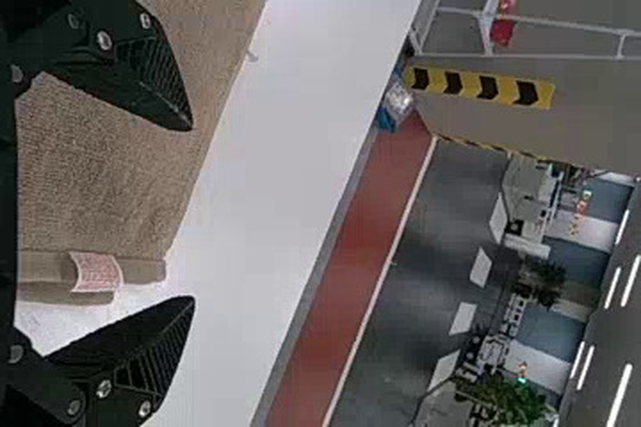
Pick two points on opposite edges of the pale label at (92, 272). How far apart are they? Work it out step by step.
True span ≈ 2.4 cm
Edge pixels: (77, 272), (121, 272)
Span in pixels = 121 − 77 = 44 px
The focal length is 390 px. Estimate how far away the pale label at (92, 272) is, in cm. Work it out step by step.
Distance from the camera = focal length × true span / span in pixels = 390 × 2.4 / 44 = 21.3 cm
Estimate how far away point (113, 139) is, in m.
0.210
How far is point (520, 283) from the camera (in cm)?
1317.6
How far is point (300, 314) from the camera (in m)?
2.039
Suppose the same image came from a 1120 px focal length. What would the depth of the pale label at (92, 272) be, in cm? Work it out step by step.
Distance from the camera = focal length × true span / span in pixels = 1120 × 2.4 / 44 = 61.1 cm
